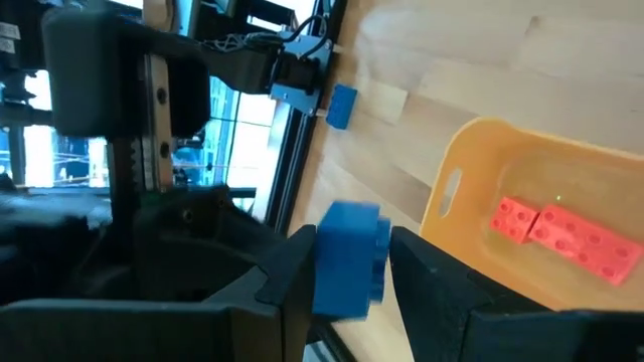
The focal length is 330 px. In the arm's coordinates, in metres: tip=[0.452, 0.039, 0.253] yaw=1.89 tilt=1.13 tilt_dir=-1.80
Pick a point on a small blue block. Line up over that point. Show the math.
Small blue block: at (345, 95)
Where the gripper would land: (354, 240)
Error right in the picture ≈ -0.312 m
Error up in the picture ≈ 0.213 m
Picture right, in the arm's axes = (cos(yaw), sin(yaw)) = (cos(1.89), sin(1.89)) = (-0.314, 0.949)
Picture up, in the arm's axes = (-sin(yaw), cos(yaw)) = (-0.949, -0.314)
Move = error right · picture right + error up · picture up = -0.312 · (-0.314, 0.949) + 0.213 · (-0.949, -0.314) = (-0.104, -0.363) m
New position = tip + move = (0.452, 0.039) + (-0.104, -0.363) = (0.348, -0.324) m
Distance to move = √((-0.104)² + (-0.363)²) = 0.378 m
Lined up already (within 0.02 m)? 0.378 ≥ 0.02, so no
